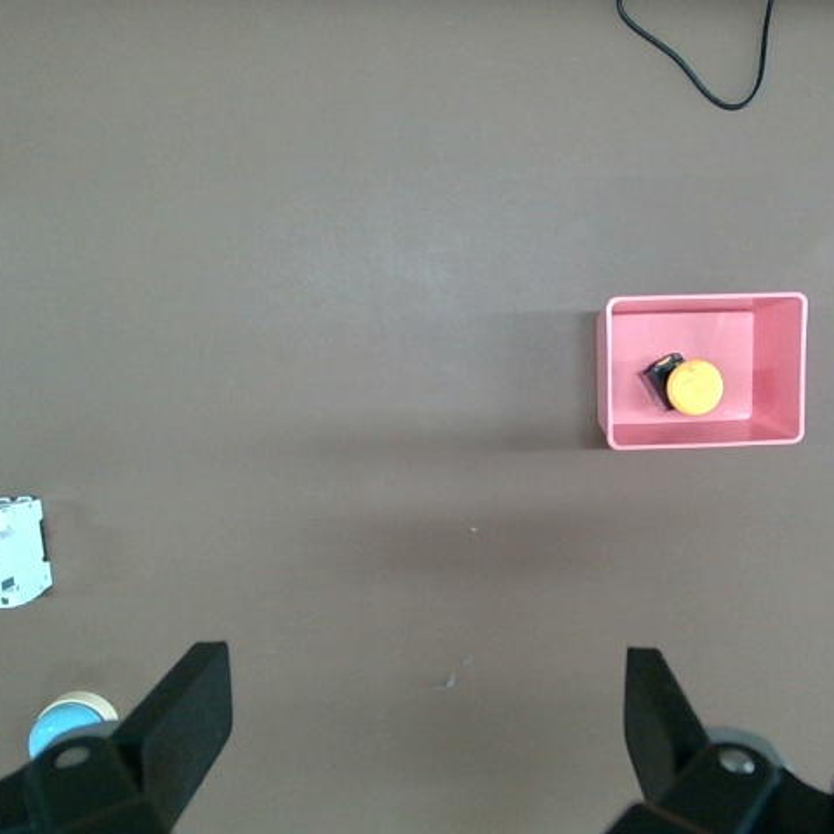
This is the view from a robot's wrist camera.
Of the two, the pink tray and the yellow button, the farther is the pink tray.
A straight line from the yellow button at [695, 386] to the pink tray at [749, 334] would be 4 inches long.
